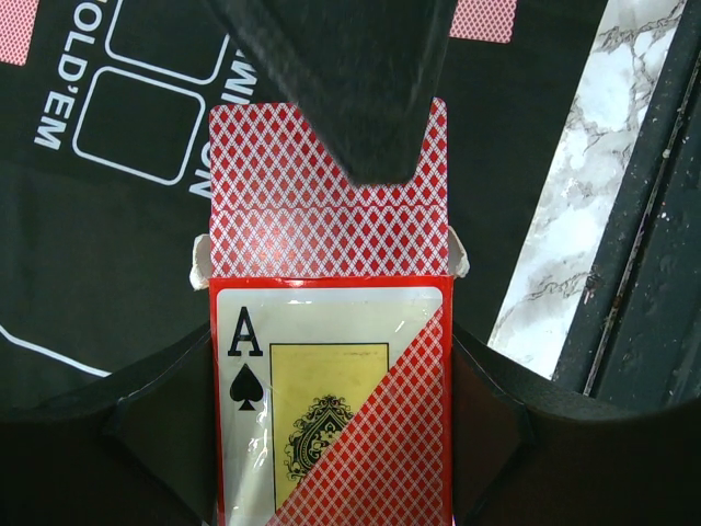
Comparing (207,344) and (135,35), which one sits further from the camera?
(135,35)

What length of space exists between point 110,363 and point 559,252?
1.095ft

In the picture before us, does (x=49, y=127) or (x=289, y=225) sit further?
(x=49, y=127)

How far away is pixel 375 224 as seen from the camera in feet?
0.366

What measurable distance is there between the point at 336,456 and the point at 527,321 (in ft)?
0.707

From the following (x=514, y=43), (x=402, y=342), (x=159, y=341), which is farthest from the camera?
(x=159, y=341)

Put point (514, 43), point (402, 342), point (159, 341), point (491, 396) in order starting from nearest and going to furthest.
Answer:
point (491, 396) < point (402, 342) < point (514, 43) < point (159, 341)

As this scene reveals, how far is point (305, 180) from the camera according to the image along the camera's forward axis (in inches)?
4.44

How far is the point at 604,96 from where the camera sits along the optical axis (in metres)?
0.287

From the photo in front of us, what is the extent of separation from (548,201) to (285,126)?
0.231 m

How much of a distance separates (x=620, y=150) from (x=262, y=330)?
0.928 ft

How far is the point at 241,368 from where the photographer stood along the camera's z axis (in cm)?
11.3

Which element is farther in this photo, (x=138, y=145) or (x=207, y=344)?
(x=138, y=145)

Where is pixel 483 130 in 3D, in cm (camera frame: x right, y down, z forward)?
(8.9, -9.4, 29.4)

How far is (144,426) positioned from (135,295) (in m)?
0.272

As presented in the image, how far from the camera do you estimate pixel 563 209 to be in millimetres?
288

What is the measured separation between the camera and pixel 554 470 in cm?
5.7

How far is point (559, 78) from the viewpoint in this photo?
0.290m

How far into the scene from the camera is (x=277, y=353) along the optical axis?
0.369ft

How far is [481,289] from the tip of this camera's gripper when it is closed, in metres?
0.171

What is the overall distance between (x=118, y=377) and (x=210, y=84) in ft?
0.923

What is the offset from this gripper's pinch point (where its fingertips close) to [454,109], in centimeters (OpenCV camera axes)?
(7.6, -12.9, 14.7)

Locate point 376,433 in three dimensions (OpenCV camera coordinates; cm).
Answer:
(0.6, 4.3, 11.2)

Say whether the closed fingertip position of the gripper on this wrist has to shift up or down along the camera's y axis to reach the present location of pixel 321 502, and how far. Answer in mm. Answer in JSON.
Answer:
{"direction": "down", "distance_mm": 43}

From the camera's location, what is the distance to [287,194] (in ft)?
0.371

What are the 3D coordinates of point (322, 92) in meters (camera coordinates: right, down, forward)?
(-0.005, -0.027, 0.065)

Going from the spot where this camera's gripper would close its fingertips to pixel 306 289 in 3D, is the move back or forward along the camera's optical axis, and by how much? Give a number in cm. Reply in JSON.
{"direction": "back", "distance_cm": 3.8}
